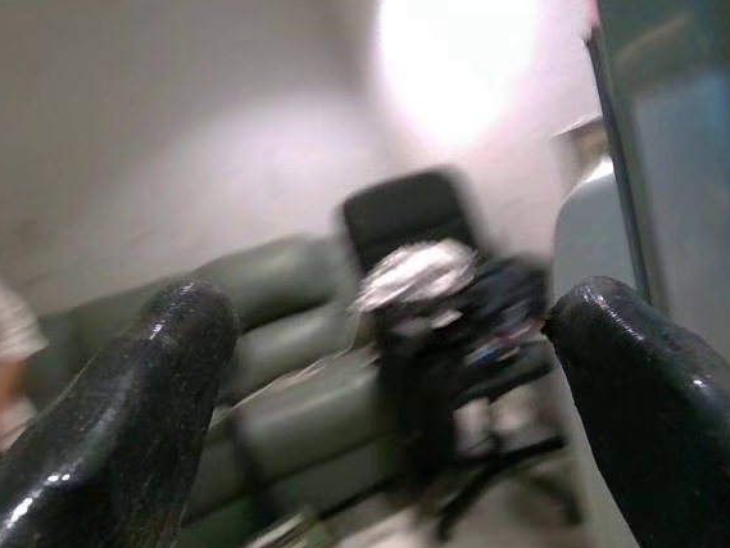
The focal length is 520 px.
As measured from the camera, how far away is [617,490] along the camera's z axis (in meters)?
0.078

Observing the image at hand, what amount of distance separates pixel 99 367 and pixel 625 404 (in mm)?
76

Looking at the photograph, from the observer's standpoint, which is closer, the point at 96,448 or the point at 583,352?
the point at 96,448

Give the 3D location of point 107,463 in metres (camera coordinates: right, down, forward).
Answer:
(-0.029, 0.021, 0.057)

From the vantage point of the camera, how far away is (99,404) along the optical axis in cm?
6.1

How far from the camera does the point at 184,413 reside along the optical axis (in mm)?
75

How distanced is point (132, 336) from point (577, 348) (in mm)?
73

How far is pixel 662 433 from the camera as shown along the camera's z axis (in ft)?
0.228

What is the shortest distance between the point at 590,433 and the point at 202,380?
66 mm

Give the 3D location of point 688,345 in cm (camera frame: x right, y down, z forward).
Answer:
(4.5, 1.0, 7.1)

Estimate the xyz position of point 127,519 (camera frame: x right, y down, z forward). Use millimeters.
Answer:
(-28, 29, 60)

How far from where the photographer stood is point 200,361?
0.083m

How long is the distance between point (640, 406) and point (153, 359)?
0.070 metres

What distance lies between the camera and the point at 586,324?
88 mm

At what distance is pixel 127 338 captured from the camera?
0.246 feet

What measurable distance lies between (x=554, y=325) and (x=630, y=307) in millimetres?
18

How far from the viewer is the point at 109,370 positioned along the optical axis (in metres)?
0.067

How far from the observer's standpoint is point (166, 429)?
69 millimetres

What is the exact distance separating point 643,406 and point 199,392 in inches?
2.66
